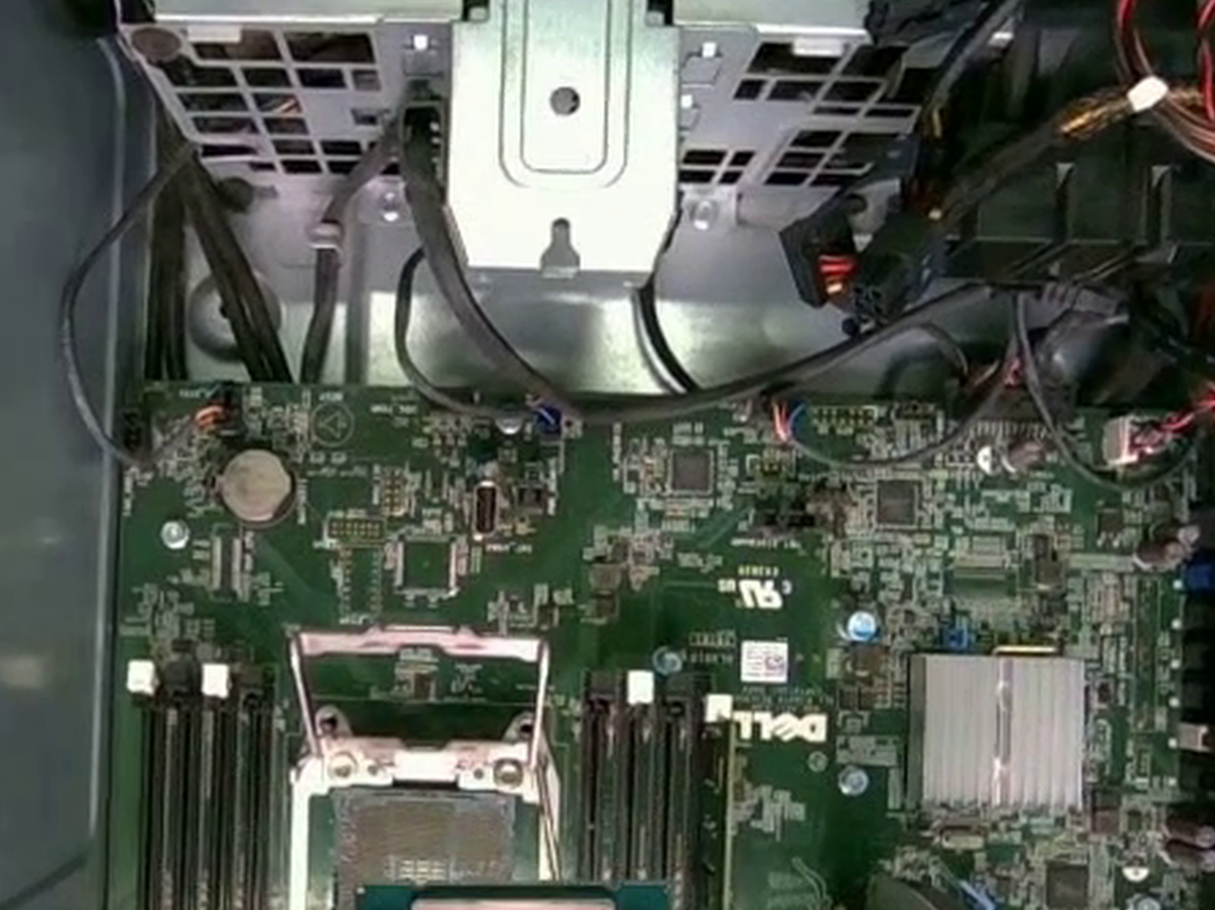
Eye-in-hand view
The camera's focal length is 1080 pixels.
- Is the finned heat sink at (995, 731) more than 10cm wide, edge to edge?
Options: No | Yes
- No
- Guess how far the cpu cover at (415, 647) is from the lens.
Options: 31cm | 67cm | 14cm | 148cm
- 31cm
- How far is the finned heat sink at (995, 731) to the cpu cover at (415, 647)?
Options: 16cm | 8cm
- 16cm
